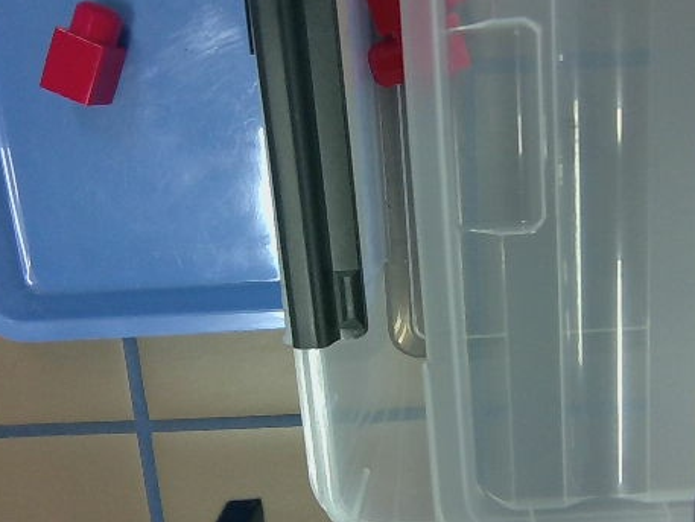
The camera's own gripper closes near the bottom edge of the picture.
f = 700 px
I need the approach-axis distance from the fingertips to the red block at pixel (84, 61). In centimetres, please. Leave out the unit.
27.1
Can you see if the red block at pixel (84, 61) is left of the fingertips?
yes
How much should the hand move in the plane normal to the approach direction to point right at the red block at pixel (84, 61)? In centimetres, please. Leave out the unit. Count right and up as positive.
-21.1, 14.6
